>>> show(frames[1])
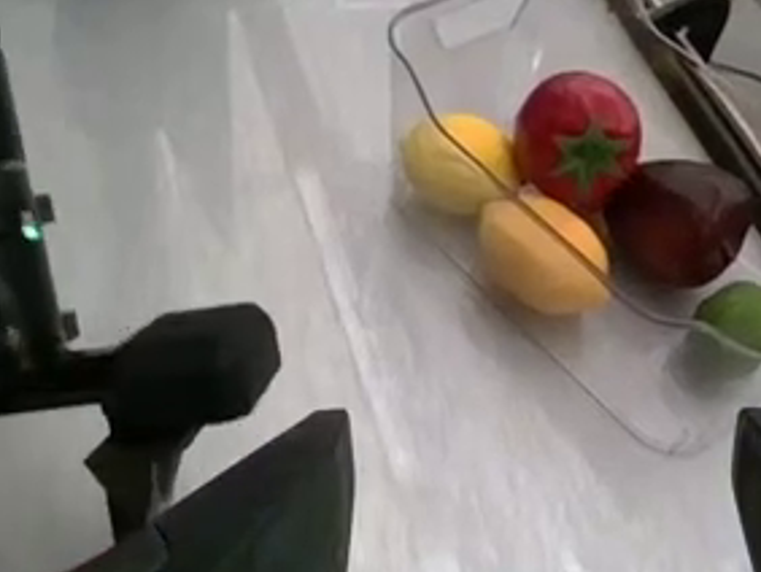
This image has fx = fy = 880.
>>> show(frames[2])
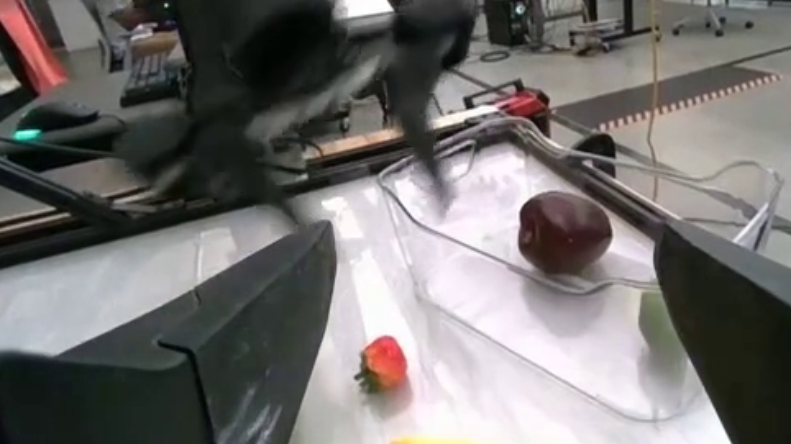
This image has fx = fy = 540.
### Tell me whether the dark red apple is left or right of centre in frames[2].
right

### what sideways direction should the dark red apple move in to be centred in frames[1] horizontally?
left

